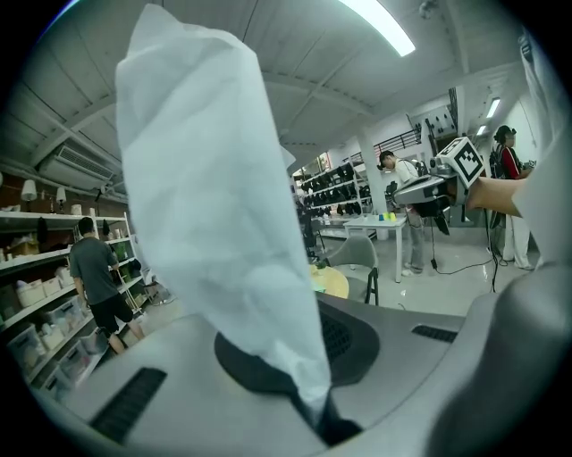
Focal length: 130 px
> Estimate depth: the surface at column 370, row 152. Use centimetres. Format: JSON
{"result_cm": 251.6}
> The surface at column 305, row 263 — depth in centimetres? Format: JSON
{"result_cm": 8.0}
> Less than 120 cm between the lens and the surface at column 315, row 111? Format: JSON
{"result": false}
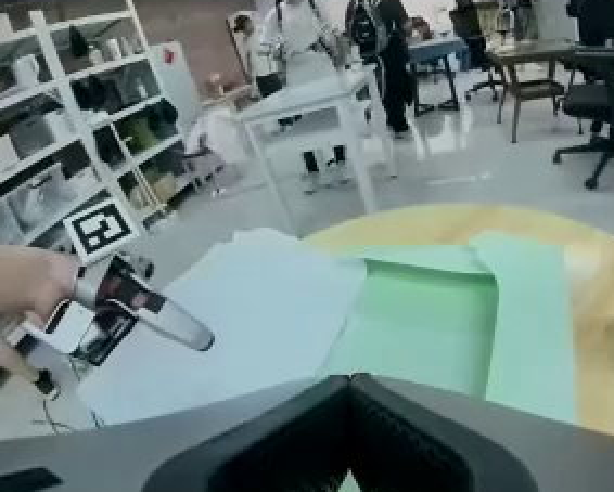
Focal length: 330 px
> Estimate depth: the surface at column 79, row 72. Use centimetres. Format: JSON
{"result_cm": 215.0}
> The surface at column 124, row 59 — depth in centimetres? Format: JSON
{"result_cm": 251.0}
> Less than 170 cm between the lens and the surface at column 98, row 20? Format: JSON
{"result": false}
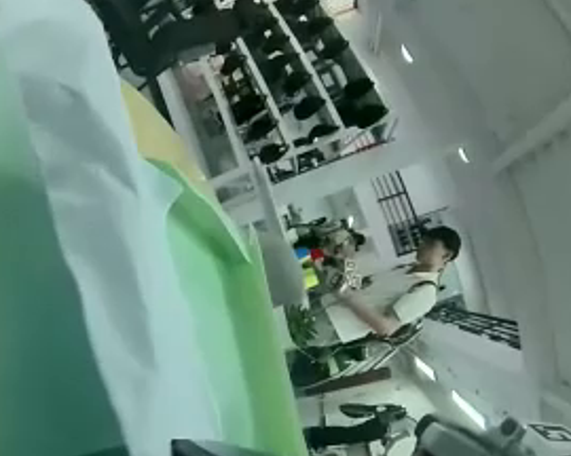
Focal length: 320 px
> Estimate depth: the surface at column 235, row 176. Use centimetres. Format: JSON
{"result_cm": 164.4}
> The surface at column 280, row 184 — depth in centimetres? Format: JSON
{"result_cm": 313.1}
> Less than 200 cm between the lens and the surface at column 248, row 123? Format: JSON
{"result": false}
